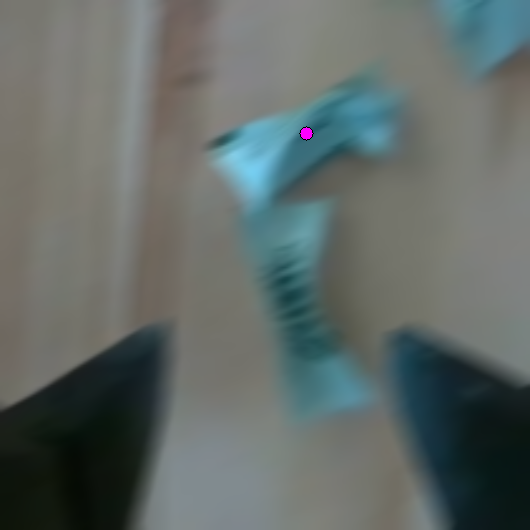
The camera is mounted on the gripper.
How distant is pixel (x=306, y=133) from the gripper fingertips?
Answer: Around 56 millimeters.
